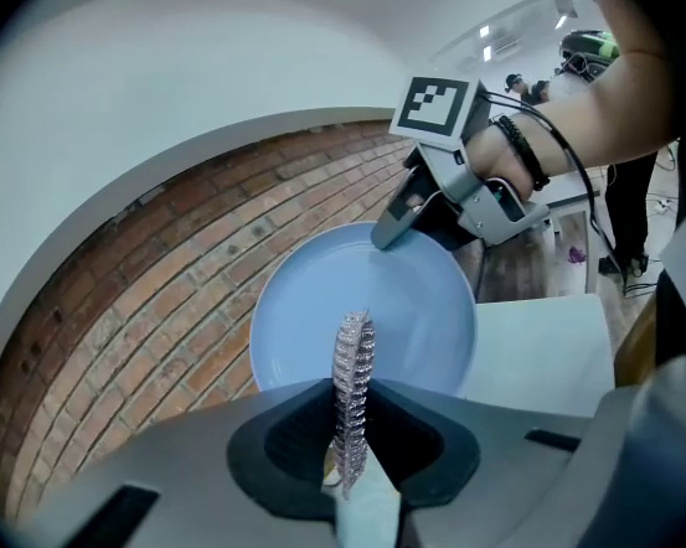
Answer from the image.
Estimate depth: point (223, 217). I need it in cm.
43.2
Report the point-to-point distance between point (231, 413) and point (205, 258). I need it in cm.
45.7
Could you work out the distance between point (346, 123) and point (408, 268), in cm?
93.5
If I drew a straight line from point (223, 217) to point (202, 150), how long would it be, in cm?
17.3
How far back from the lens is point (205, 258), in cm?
39.2
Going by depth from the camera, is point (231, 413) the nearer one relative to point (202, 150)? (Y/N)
Y.
